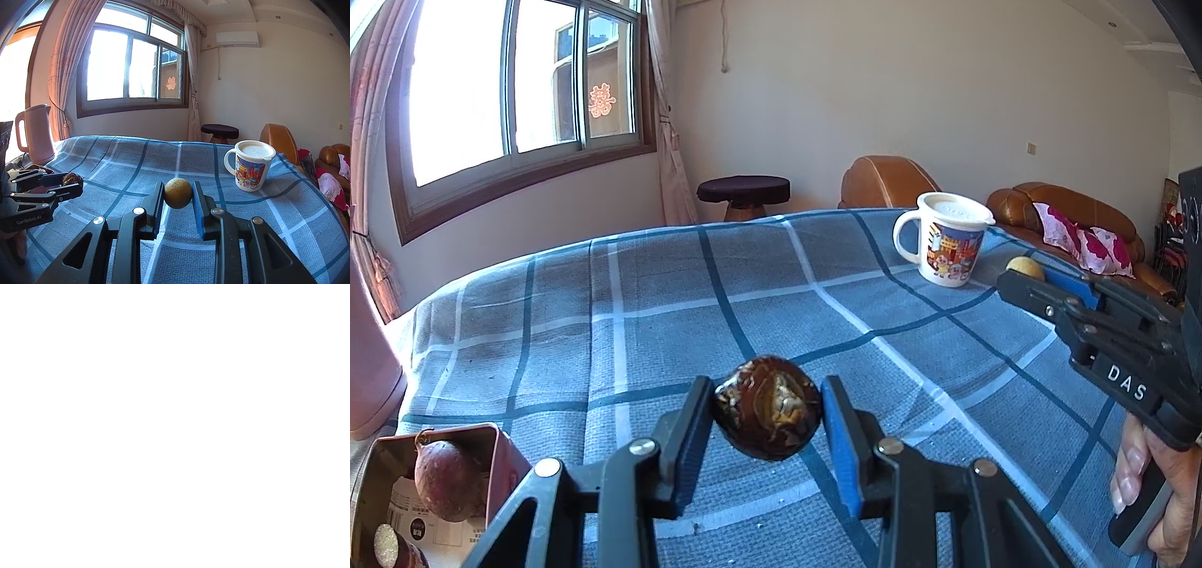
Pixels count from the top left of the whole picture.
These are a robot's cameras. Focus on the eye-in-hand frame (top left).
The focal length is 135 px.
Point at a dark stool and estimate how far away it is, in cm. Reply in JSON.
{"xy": [220, 130], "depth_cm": 185.7}
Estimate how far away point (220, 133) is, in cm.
186.2
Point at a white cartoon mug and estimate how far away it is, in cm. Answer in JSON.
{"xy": [251, 166], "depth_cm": 24.1}
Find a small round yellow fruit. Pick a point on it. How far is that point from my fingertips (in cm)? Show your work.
Where the fingertips would meet: at (177, 187), depth ≈ 12.9 cm
Small round yellow fruit: at (178, 193), depth ≈ 10.3 cm
Forward = object depth - fingertip depth = 10.3 - 12.9 = -2.6 cm
Right of the fingertips ≈ 0.0 cm
Down from the fingertips ≈ -0.2 cm
Straight-line distance = √(forward² + right² + down²) = √((-2.6)² + 0.0² + (-0.2)²) = 2.6 cm
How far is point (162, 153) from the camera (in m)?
0.384
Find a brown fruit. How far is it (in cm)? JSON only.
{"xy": [71, 178], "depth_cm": 14.5}
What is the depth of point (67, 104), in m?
0.837
